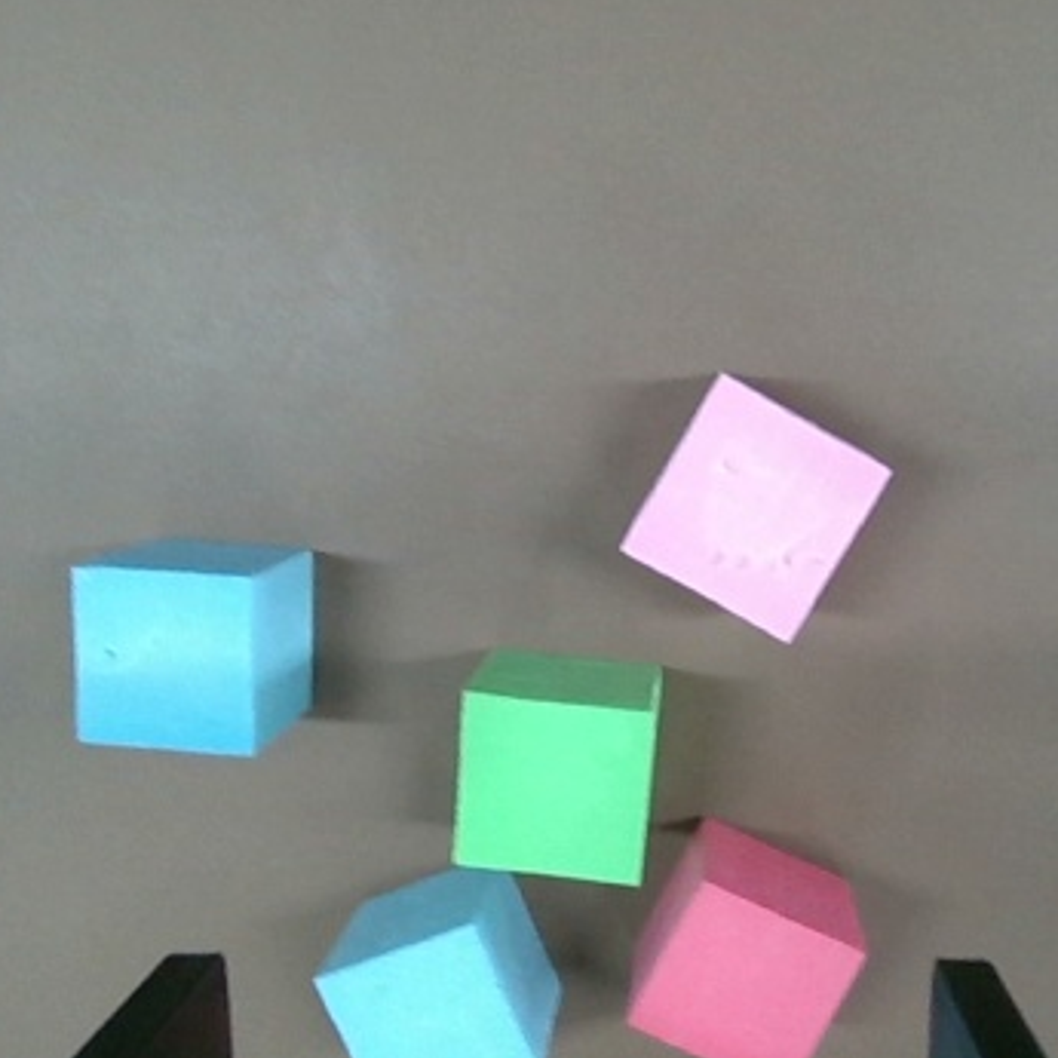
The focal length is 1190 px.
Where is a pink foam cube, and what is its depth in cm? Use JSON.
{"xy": [749, 519], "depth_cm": 36.7}
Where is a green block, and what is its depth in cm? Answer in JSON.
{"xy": [559, 731], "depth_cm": 38.2}
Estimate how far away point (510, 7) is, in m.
0.40
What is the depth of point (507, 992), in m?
0.40
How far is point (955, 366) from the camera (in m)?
0.41
